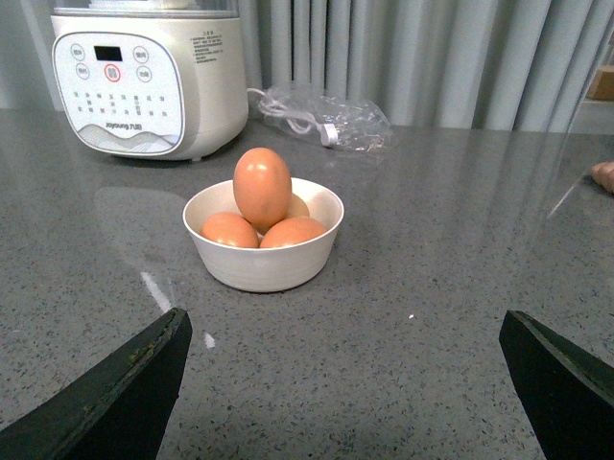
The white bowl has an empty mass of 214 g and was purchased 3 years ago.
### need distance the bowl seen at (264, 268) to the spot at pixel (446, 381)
My estimate is 12.8 cm.

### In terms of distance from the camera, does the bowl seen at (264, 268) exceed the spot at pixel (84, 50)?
No

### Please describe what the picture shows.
A white bowl of brown eggs rests on a dark speckled countertop, with a white kitchen appliance and a clear plastic bag behind it and two dark gripper fingers in the foreground.

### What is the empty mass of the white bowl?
The empty mass of the white bowl is 214 g.

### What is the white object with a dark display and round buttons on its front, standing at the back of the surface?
A kitchen appliance

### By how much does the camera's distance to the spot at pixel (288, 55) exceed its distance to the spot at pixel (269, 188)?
36.2 cm more distance.

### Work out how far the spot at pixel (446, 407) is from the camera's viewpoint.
19.9 cm.

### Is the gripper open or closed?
Open

